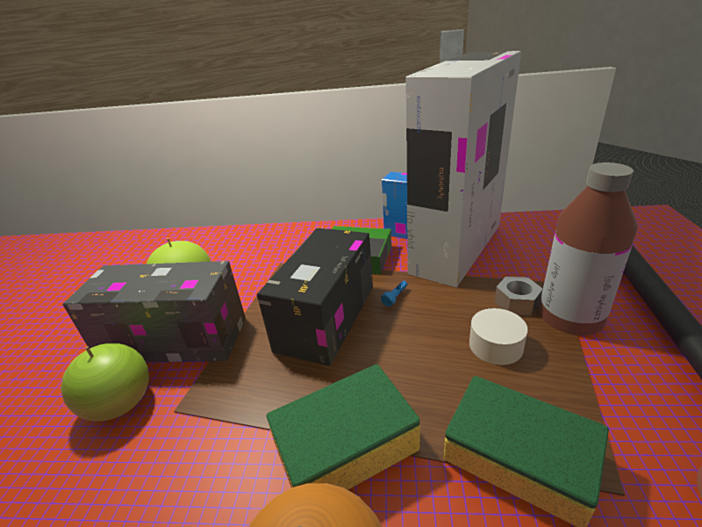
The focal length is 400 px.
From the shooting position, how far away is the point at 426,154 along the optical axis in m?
0.39

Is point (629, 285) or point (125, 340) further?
point (629, 285)

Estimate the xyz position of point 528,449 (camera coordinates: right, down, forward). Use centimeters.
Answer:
(11.3, 11.8, 25.6)

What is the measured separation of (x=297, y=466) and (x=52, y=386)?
279mm

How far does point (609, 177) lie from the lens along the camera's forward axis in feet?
1.02

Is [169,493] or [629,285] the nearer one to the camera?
[169,493]

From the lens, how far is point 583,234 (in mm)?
328

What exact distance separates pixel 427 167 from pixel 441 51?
2.05 metres

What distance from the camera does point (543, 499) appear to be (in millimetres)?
248

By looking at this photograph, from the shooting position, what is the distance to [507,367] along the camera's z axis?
0.35 metres

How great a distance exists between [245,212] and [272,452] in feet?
2.27

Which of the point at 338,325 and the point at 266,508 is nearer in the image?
the point at 266,508

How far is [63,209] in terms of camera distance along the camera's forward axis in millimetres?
945

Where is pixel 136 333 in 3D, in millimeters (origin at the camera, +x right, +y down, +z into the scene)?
(-199, 65, 374)

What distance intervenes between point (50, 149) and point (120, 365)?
2.565 ft

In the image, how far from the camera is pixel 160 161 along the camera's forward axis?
86.5 centimetres

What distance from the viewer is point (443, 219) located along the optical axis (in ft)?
1.37
